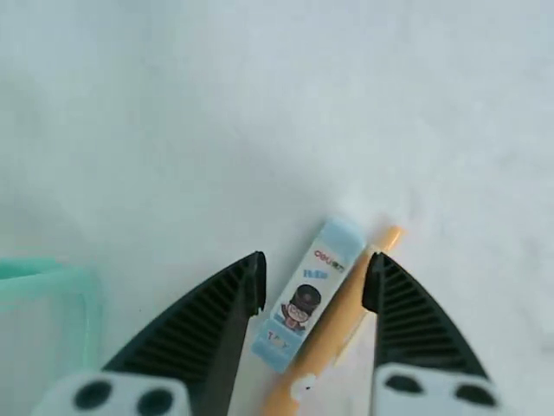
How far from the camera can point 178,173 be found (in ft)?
0.572

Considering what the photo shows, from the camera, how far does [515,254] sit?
152 mm

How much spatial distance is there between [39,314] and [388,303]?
0.174 meters

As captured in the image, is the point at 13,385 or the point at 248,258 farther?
the point at 13,385

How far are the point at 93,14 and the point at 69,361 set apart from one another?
0.536 feet

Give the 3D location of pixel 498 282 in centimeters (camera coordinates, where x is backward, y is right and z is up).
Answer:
(-15.4, 8.4, -2.9)

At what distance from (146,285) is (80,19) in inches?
4.83

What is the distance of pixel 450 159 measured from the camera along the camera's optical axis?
0.152m

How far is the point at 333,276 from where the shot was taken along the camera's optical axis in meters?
0.154

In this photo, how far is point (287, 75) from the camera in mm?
161

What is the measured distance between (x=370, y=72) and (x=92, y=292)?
160 millimetres

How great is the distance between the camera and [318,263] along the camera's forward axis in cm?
15.5

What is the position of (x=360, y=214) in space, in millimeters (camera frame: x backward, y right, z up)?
(-163, 32, -3)

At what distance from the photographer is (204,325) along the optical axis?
99 mm

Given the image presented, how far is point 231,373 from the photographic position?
107mm

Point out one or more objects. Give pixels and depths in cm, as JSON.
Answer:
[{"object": "light blue eraser", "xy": [307, 299], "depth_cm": 15.7}, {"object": "orange pen", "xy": [346, 321], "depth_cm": 16.0}]
